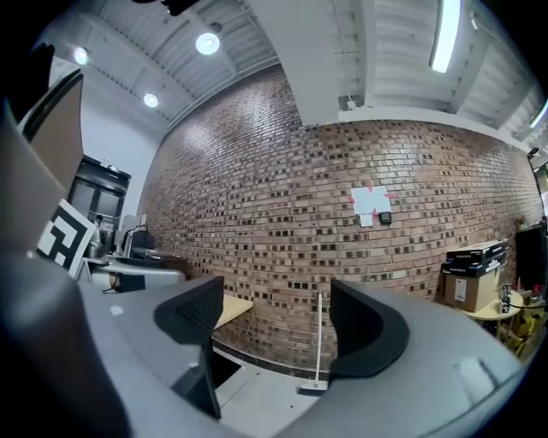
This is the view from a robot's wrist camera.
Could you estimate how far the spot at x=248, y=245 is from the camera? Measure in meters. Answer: 1.184m
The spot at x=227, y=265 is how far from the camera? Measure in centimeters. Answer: 123.0cm
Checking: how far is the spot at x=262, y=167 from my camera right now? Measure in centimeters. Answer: 133.5cm
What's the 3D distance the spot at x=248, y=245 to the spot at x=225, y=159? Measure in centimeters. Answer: 122.9cm
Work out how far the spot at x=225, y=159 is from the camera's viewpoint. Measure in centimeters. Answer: 162.6cm
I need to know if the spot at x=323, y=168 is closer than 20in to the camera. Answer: nope
